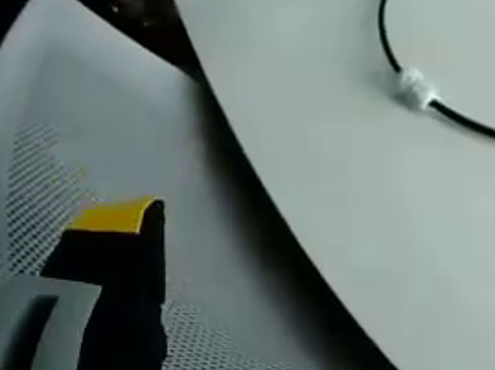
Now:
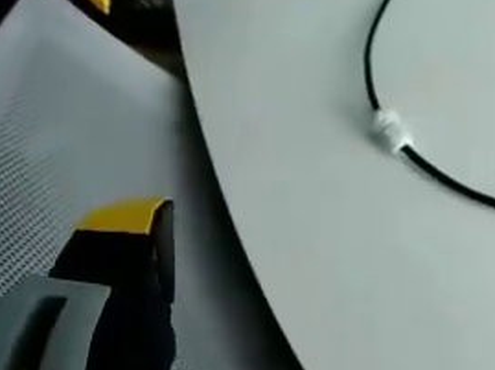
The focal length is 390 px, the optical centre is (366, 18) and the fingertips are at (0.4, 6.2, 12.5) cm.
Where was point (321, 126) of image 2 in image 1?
[345, 94]
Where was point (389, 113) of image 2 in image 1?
[412, 72]
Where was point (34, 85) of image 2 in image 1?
[49, 83]
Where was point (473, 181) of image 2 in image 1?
out of view
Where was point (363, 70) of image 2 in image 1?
[380, 39]
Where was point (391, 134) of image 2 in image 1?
[418, 91]
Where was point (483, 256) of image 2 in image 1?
out of view
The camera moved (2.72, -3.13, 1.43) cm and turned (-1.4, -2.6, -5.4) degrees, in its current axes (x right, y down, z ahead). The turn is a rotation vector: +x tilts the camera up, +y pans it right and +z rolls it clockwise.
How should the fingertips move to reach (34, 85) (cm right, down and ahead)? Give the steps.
Match in image 1: (49, 83)
Lens distortion: too large to triangulate
Depth ≈ 20.9 cm
Right of the camera ≈ -24.9 cm
Down from the camera ≈ 5.0 cm
From the fingertips = (right, down, depth) - fingertips = (-24.9, 5.0, 20.9) - (0.4, 6.2, 12.5) = (-25.3, -1.2, 8.4) cm
Would closing now pinch that exact spot? no
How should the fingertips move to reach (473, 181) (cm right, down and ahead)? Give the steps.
Match in image 1: out of view, so can't triangulate
Depth ≈ 23.5 cm
Right of the camera ≈ 7.1 cm
Down from the camera ≈ 10.7 cm
From the fingertips = (right, down, depth) - fingertips = (7.1, 10.7, 23.5) - (0.4, 6.2, 12.5) = (6.7, 4.5, 11.0) cm
Would closing now pinch that exact spot? no
